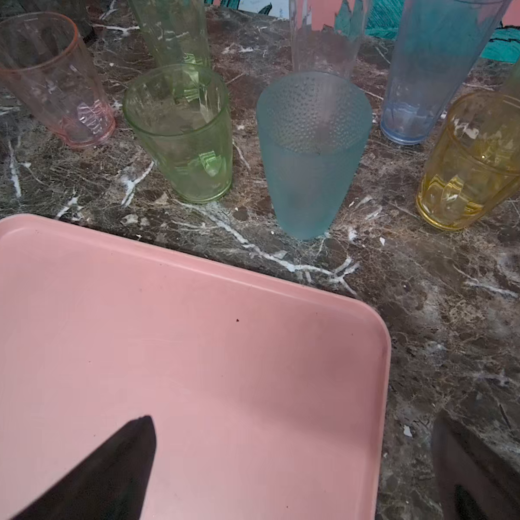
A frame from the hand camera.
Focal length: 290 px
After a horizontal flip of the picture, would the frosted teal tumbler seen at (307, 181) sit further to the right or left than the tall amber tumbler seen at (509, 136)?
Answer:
right
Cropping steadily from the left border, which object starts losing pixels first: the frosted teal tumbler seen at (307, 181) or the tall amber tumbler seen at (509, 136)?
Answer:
the frosted teal tumbler
